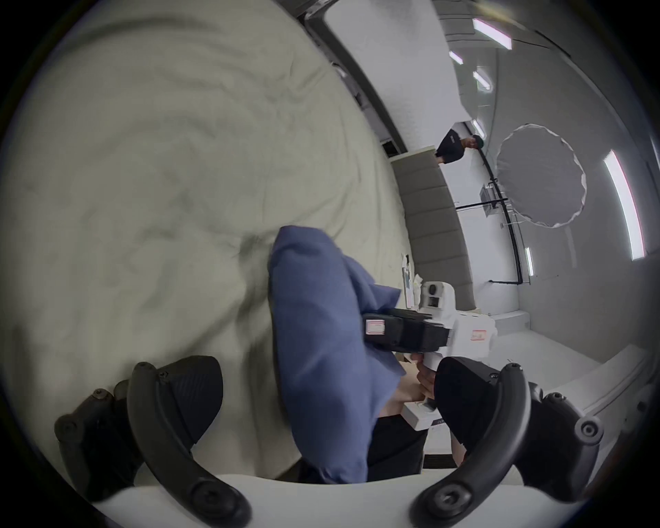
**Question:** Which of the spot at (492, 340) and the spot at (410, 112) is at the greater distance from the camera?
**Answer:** The spot at (410, 112)

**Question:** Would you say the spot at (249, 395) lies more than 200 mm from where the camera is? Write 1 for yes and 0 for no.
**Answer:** 0

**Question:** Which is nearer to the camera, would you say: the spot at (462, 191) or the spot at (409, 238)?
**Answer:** The spot at (409, 238)

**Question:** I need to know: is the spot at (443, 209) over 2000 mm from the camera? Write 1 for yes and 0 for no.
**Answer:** 0

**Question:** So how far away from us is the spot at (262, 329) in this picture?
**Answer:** Approx. 117 mm

